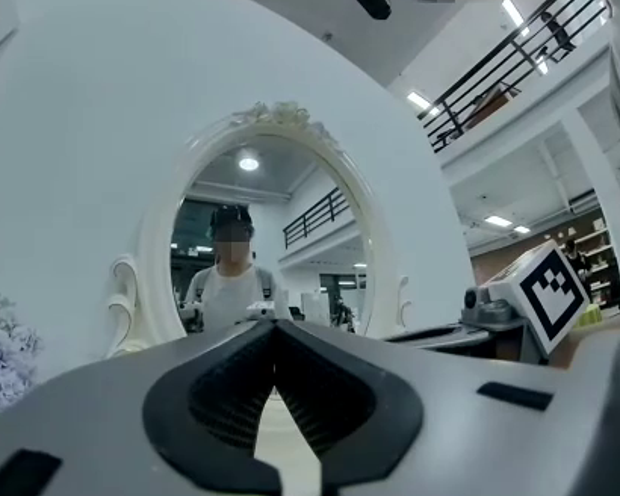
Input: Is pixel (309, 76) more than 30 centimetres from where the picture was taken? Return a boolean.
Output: true
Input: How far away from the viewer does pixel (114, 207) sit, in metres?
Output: Depth: 0.30 metres.
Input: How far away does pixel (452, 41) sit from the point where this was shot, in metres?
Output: That's 2.83 metres.
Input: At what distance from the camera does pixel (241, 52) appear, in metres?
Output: Estimated at 0.56 metres.
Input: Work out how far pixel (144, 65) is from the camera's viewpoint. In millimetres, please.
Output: Roughly 369 millimetres from the viewpoint.
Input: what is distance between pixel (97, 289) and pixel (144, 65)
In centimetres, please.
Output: Best guess: 56 centimetres.
